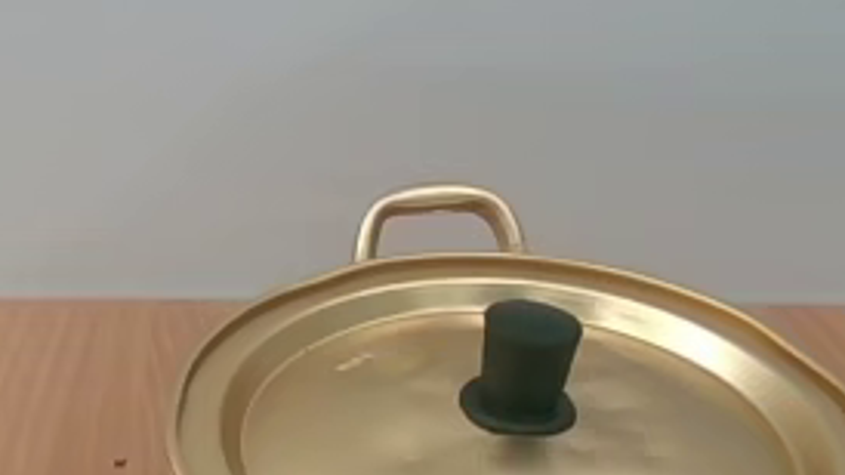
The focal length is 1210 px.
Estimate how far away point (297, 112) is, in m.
0.45
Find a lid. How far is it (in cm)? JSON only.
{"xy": [479, 458], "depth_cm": 26.3}
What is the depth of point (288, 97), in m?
0.45
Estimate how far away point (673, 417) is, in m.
0.29
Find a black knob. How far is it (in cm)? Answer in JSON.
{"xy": [516, 396], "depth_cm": 26.9}
